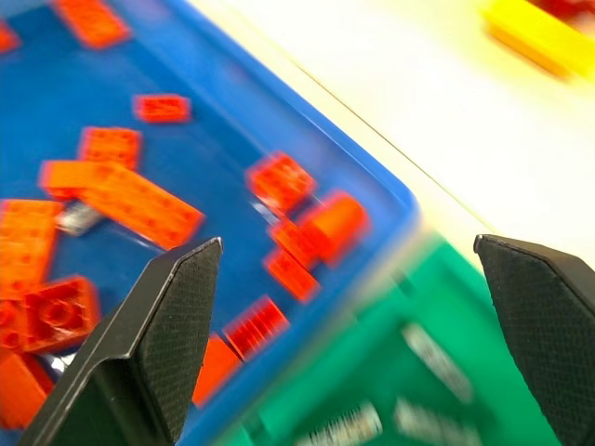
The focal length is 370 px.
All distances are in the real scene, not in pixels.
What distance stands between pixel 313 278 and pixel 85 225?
0.452 ft

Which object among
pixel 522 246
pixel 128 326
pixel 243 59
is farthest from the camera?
pixel 243 59

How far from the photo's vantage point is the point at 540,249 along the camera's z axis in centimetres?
7.9

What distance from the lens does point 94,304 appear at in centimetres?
19.5

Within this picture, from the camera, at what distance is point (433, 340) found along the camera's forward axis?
210mm

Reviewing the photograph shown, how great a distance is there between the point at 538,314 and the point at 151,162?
9.05 inches

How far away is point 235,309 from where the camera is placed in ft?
0.664

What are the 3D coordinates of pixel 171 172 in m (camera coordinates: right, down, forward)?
(-0.080, -0.033, 0.242)

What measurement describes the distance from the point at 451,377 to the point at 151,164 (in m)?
0.225

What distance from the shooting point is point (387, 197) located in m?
0.242

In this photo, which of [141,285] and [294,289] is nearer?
[141,285]

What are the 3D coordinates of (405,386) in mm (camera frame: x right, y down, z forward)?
(62, 90, 200)

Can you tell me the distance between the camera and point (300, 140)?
0.875ft

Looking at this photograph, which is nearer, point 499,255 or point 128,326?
point 128,326

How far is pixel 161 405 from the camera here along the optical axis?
6.2 centimetres

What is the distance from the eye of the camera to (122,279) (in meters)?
0.203

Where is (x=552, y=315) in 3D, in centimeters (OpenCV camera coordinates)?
(5.0, 1.8, 7.0)

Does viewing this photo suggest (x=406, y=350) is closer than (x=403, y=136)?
Yes

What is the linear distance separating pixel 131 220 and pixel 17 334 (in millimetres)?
79

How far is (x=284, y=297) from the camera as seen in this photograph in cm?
20.8

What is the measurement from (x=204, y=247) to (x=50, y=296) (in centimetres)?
14.8

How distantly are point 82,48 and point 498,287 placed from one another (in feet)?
1.069

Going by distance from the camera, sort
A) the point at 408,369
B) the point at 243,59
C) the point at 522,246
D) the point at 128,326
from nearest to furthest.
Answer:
the point at 128,326
the point at 522,246
the point at 408,369
the point at 243,59
